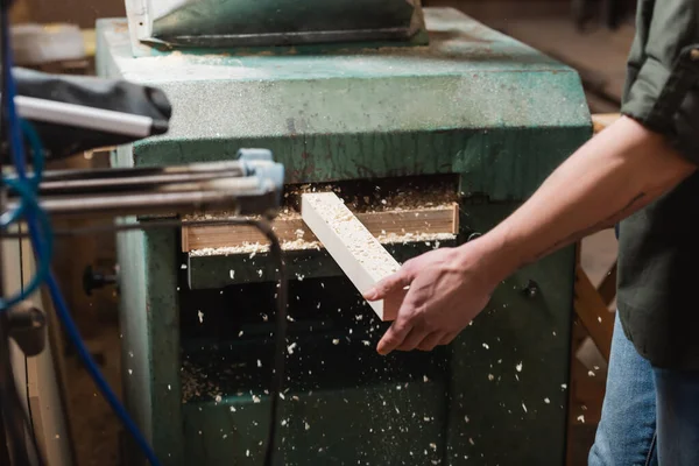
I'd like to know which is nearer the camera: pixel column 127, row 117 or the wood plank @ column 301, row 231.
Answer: pixel column 127, row 117
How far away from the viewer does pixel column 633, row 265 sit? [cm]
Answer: 229.2 cm
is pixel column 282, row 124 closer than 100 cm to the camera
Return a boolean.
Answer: false
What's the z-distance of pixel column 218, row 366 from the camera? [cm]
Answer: 290.8 cm
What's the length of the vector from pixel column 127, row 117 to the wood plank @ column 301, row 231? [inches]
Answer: 27.8 in
